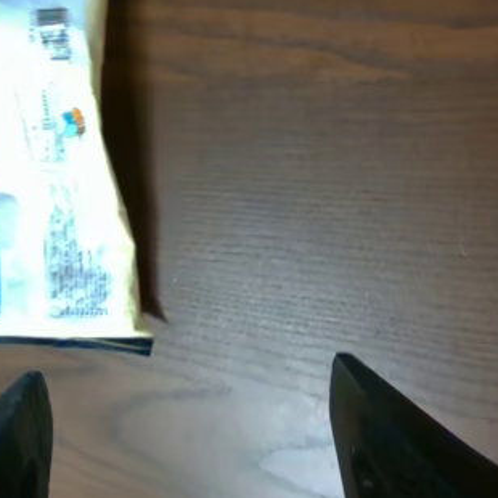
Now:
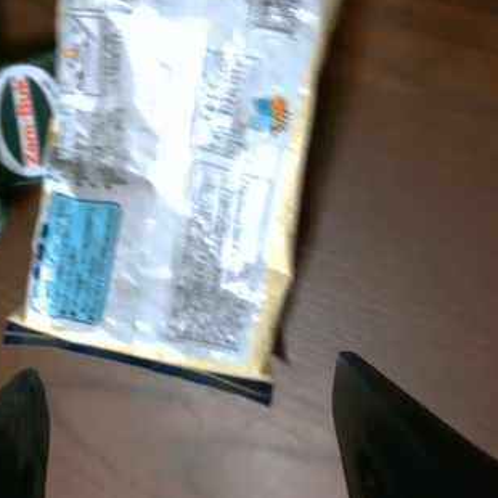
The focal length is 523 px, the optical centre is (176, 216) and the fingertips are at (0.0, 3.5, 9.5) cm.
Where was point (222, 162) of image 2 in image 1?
[56, 167]
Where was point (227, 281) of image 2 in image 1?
[88, 261]
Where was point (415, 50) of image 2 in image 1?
[185, 48]
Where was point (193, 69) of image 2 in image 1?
[13, 102]
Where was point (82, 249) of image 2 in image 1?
out of view
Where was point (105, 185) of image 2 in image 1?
out of view
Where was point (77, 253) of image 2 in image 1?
out of view
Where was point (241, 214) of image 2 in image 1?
[80, 205]
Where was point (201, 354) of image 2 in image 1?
[84, 324]
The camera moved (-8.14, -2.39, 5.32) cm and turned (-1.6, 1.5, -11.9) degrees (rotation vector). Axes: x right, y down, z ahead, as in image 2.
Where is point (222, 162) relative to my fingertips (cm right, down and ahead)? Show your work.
Match in image 1: (56, 167)
Lens distortion: small
With the camera's turn undone = (56, 167) rotated by (1.6, -1.5, 11.9) degrees = (55, 127)
Parallax in x = 55 - 222 = -167 px
Pixels from centre = 55 - 176 = -121 px
Depth = (focal length * move right - pixels from centre * move ahead) / parallax = (523 * (-8.14) - (-121) * 5.32) / (-167) = (-4257.22 - (-643.72)) / (-167) = -3613.5 / (-167) = 21.6 cm
Right of the camera = (x - centre x) * depth / focal length = (222 - 176) * 21.6 / 523 = 1.9 cm
Down from the camera = (y - centre y) * depth / focal length = (162 - 216) * 21.6 / 523 = -2.2 cm
From the fingertips = (right, down, depth) - fingertips = (1.9, -2.2, 21.6) - (0.0, 3.5, 9.5) = (1.9, -5.7, 12.1) cm
Would the fingertips close on that exact spot? no
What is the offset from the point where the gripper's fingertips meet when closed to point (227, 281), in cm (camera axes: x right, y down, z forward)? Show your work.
Match in image 1: (88, 261)
Lens distortion: small
With the camera's turn undone = (88, 261) rotated by (1.6, -1.5, 11.9) degrees = (68, 226)
Parallax in x = 68 - 227 = -159 px
Pixels from centre = 68 - 176 = -108 px
Depth = (focal length * move right - pixels from centre * move ahead) / parallax = (523 * (-8.14) - (-108) * 5.32) / (-159) = (-4257.22 - (-574.56)) / (-159) = -3682.66 / (-159) = 23.2 cm
Right of the camera = (x - centre x) * depth / focal length = (227 - 176) * 23.2 / 523 = 2.3 cm
Down from the camera = (y - centre y) * depth / focal length = (281 - 216) * 23.2 / 523 = 2.9 cm
From the fingertips = (right, down, depth) - fingertips = (2.3, 2.9, 23.2) - (0.0, 3.5, 9.5) = (2.3, -0.6, 13.7) cm
Would the fingertips close on that exact spot? no
